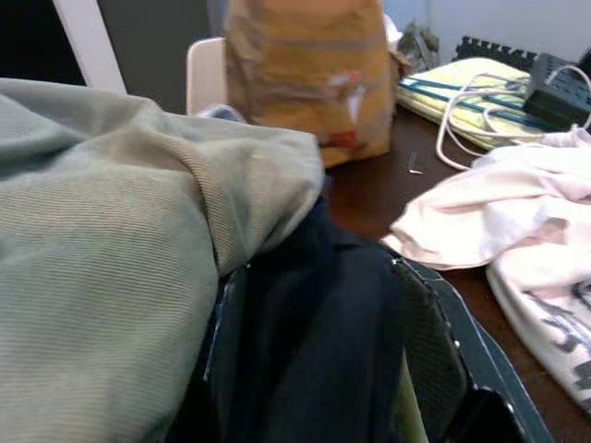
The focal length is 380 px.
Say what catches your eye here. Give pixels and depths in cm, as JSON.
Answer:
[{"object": "grey-green garment", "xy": [120, 239], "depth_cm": 6.0}, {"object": "white garment", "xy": [499, 203], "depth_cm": 36.0}]

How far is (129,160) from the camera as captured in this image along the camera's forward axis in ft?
0.268

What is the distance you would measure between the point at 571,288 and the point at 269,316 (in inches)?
12.00

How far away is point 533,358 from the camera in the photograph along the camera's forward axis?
274 millimetres

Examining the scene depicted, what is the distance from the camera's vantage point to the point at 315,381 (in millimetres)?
99

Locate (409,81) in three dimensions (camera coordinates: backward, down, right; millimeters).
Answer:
(-647, -243, 193)

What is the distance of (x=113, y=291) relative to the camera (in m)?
0.057

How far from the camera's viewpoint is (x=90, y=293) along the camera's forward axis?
0.056 metres

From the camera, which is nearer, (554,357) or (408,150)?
(554,357)

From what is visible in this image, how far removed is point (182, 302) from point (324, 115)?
0.374 meters

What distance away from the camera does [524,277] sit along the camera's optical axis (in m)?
0.303

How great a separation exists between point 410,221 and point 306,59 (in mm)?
189

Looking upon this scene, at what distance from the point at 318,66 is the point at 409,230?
18.2 cm

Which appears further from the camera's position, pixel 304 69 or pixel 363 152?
pixel 363 152

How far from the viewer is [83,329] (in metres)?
0.054

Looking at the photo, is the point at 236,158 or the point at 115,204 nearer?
the point at 115,204

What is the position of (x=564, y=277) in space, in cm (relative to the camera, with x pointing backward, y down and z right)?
(-29.9, 4.4, 21.3)

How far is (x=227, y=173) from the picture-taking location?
82mm
